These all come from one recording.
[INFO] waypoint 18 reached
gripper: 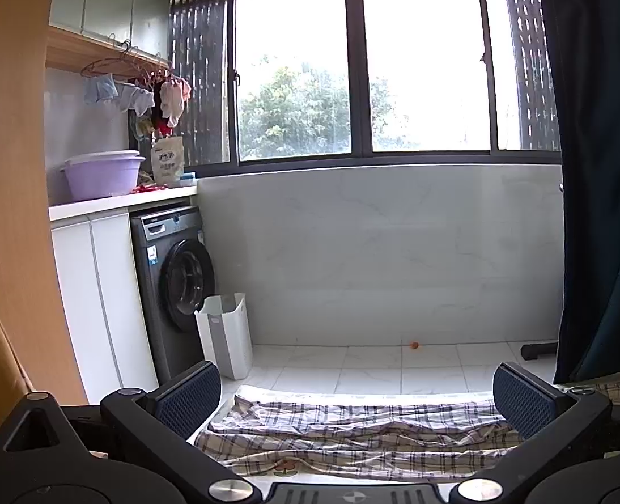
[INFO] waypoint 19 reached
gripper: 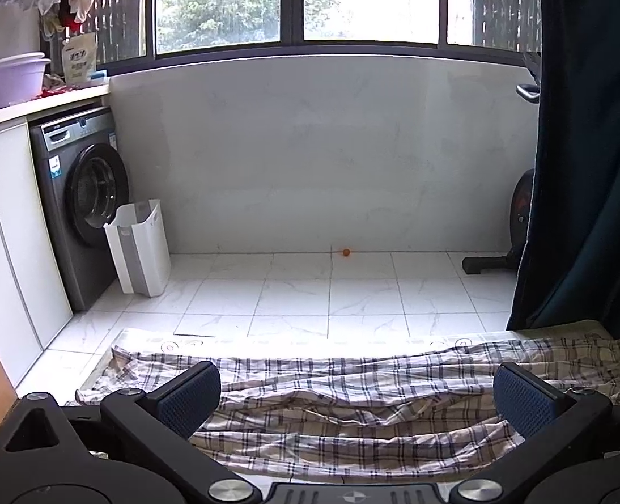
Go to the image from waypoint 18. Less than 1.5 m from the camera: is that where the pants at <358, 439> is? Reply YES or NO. YES
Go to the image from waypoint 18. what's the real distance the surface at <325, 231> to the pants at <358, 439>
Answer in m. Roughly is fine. Between the surface at <325, 231> and the pants at <358, 439>, the distance is 1.7 m.
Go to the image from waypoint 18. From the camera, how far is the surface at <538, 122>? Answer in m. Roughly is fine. The distance between the lens and the surface at <538, 122> is 2.0 m.
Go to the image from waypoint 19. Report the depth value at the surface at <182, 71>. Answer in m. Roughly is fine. The range from the camera to the surface at <182, 71> is 1.9 m.
